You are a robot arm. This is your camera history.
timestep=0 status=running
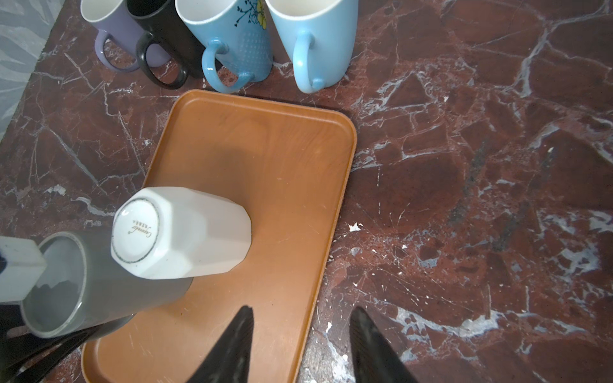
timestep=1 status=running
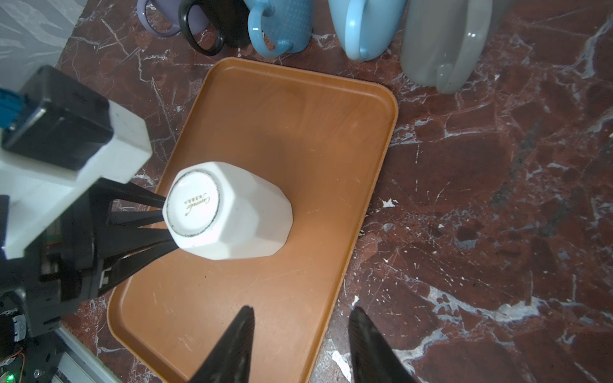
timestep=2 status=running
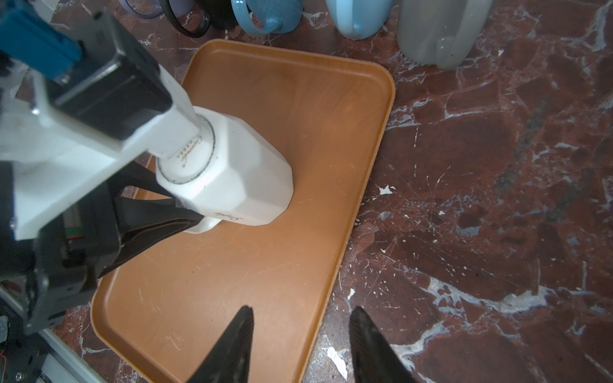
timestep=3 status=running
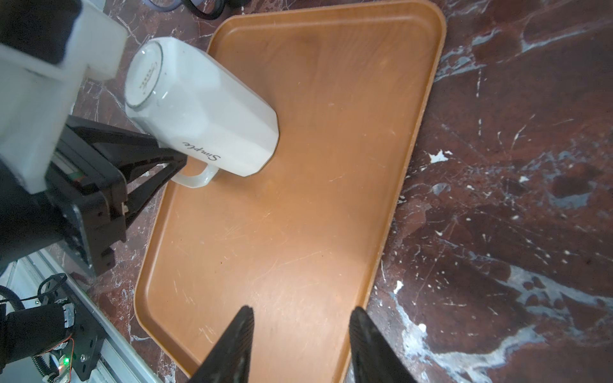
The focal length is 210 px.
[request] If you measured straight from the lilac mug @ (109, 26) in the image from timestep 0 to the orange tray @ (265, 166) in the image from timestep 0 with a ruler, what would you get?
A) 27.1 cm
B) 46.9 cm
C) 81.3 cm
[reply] A
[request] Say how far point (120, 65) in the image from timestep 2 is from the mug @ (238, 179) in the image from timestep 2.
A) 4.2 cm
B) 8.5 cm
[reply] B
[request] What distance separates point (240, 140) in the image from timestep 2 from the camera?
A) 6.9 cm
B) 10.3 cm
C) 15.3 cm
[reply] C
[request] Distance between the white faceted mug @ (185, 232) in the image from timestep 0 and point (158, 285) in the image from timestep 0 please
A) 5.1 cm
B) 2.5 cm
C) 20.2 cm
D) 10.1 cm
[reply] D
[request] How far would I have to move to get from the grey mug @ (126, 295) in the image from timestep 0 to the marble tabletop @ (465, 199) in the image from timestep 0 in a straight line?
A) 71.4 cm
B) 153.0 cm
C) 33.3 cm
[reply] C
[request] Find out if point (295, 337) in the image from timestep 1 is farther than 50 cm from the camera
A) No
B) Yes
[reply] A
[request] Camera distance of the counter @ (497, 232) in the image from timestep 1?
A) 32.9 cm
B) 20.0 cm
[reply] B
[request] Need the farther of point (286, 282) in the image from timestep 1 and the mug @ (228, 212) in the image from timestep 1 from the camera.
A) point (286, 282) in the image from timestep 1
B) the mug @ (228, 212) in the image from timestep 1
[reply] A
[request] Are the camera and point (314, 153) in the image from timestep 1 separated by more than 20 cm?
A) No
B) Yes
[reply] B
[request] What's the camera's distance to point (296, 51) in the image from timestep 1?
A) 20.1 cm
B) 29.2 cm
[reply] B
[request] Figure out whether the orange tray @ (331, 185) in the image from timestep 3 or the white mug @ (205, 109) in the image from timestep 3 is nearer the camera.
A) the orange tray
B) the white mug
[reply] B
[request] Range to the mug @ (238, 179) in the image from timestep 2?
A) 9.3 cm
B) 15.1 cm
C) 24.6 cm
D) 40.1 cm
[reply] B
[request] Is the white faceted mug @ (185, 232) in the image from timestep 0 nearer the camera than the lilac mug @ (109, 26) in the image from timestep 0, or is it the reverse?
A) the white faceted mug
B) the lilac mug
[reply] A
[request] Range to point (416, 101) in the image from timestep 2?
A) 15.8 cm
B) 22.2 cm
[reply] B
